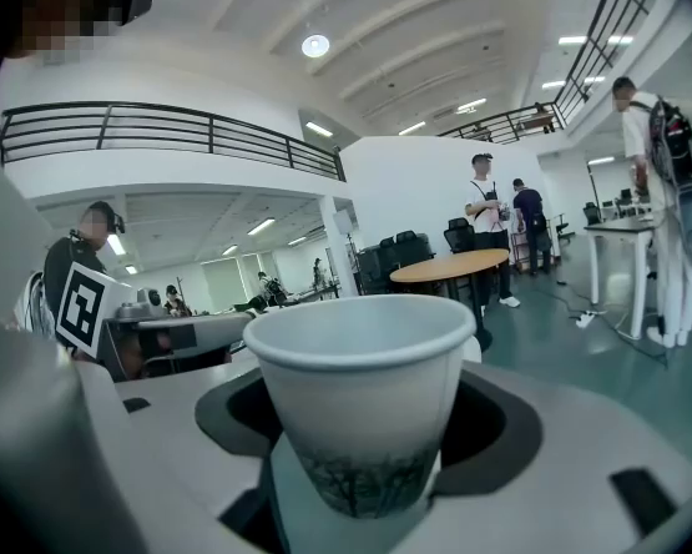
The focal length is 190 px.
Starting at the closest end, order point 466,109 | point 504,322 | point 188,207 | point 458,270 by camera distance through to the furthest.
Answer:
1. point 458,270
2. point 504,322
3. point 188,207
4. point 466,109

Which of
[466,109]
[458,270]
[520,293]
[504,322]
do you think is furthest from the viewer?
[466,109]

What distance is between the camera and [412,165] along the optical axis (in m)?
3.291

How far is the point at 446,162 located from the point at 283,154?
3.160m

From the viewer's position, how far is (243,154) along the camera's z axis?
2.607 m

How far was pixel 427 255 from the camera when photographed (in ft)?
9.563

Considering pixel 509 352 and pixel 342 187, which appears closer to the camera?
pixel 509 352

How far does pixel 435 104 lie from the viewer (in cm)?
501.1

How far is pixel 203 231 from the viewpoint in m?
4.109

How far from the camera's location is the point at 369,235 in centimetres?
428.0

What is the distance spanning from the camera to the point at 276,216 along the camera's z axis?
482.2 centimetres

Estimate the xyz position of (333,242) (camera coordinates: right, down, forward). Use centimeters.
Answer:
(-25.9, -70.1, 381.9)

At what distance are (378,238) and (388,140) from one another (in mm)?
2200

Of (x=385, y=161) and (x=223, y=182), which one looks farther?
(x=385, y=161)

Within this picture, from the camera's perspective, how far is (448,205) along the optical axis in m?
3.089

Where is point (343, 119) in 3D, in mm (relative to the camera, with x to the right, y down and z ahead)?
(-148, -4903, 4810)

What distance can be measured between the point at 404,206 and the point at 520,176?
7.524 ft

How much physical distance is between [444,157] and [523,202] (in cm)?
164.5

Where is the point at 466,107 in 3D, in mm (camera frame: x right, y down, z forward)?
(4389, -6251, 4657)

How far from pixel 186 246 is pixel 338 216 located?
484.8 centimetres

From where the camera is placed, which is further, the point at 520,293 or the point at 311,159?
the point at 311,159

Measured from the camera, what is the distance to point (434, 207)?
324.2cm

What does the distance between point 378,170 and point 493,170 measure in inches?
91.31
